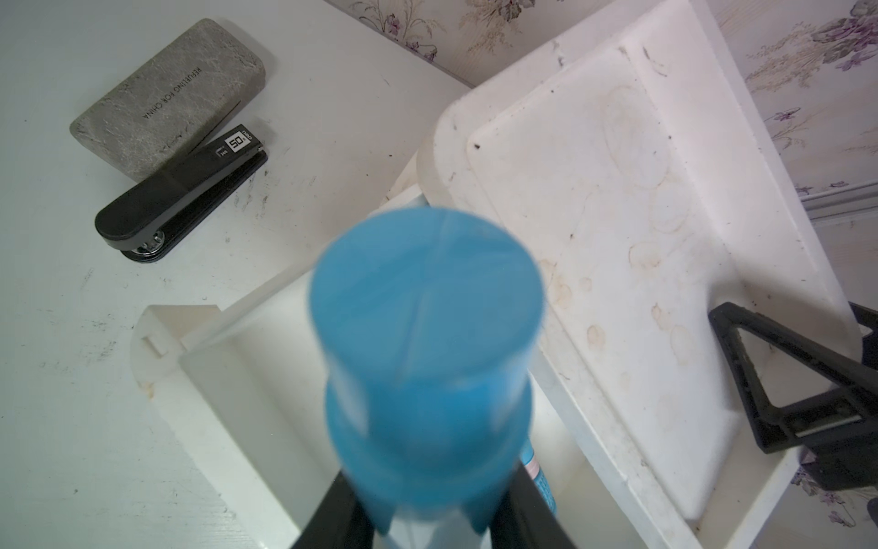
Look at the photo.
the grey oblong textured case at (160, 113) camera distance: 275 mm
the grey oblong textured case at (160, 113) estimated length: 158 mm
